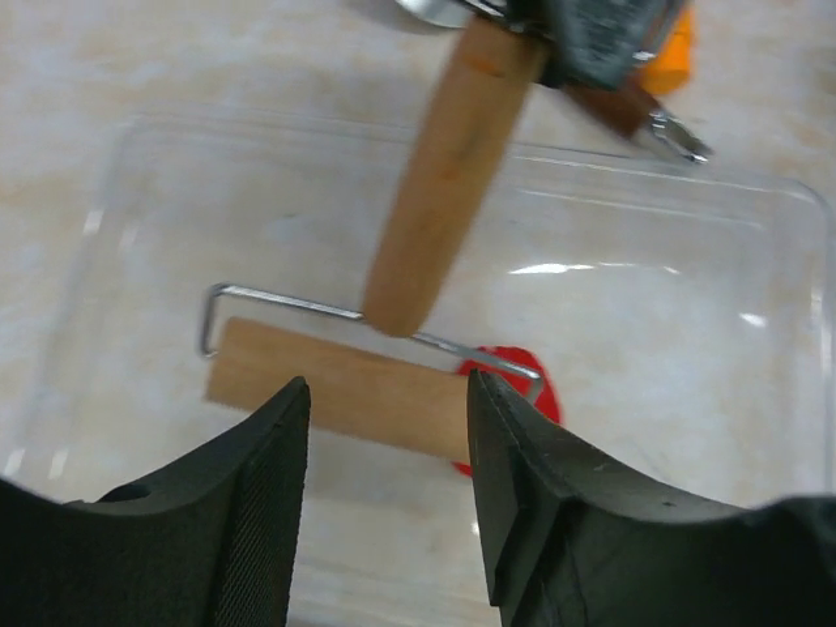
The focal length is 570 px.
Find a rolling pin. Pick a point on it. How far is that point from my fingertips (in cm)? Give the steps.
Where the fingertips would meet: pixel (396, 387), depth ≈ 14.9 cm
Rolling pin: pixel (495, 62), depth ≈ 12.7 cm
Forward = object depth - fingertip depth = 12.7 - 14.9 = -2.2 cm
Right of the fingertips ≈ 2.3 cm
Down from the fingertips ≈ -7.6 cm
Total distance = √(forward² + right² + down²) = √((-2.2)² + 2.3² + (-7.6)²) = 8.2 cm
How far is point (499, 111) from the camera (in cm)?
13.2
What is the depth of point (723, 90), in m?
0.323
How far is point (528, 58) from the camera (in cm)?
12.7
